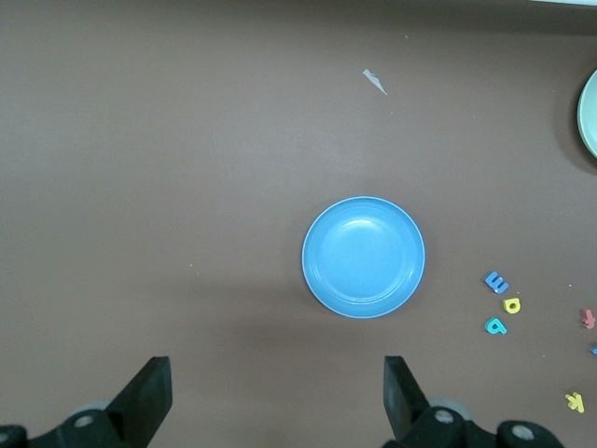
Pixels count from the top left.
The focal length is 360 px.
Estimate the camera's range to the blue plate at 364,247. 59.6 centimeters
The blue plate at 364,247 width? 19.6 centimeters
